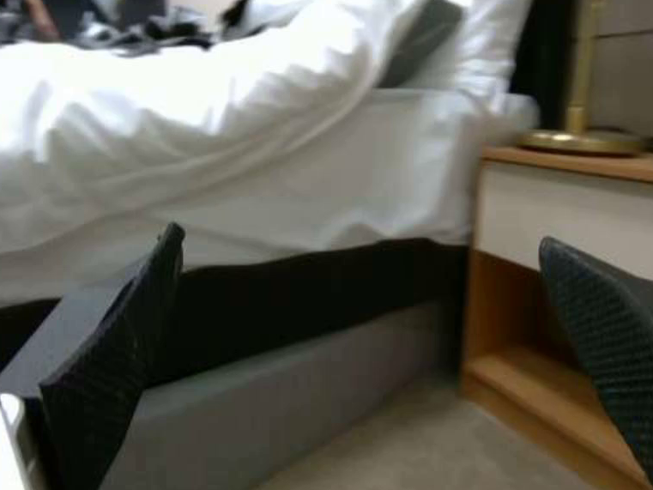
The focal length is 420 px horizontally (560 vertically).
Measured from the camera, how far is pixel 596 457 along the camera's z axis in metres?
0.684

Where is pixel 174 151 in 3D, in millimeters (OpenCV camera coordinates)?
(-186, -86, 513)

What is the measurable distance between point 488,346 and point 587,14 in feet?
1.756

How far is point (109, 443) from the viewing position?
3.48 inches

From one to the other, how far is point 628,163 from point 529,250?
0.605 feet

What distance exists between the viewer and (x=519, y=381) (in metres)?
0.848

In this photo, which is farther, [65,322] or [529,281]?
[529,281]

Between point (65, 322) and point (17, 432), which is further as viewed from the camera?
point (65, 322)

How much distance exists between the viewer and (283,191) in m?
0.634

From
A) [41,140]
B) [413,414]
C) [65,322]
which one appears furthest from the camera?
[413,414]

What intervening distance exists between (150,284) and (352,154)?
1.982 feet

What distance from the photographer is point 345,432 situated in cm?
81.7

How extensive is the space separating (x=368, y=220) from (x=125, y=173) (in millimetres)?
381

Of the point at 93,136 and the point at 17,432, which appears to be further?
the point at 93,136

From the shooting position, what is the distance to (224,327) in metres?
0.646

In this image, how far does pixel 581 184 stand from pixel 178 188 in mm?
616

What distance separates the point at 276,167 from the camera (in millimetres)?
617

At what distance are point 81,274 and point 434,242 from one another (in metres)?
0.630

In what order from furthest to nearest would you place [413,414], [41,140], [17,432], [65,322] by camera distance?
[413,414] > [41,140] > [65,322] > [17,432]

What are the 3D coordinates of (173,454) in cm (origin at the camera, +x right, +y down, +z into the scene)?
(-22.7, 23.4, 61.2)

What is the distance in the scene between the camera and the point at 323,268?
28.35 inches

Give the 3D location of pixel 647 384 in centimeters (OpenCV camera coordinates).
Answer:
(6.3, 2.1, 8.0)

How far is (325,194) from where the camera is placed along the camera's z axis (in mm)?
678
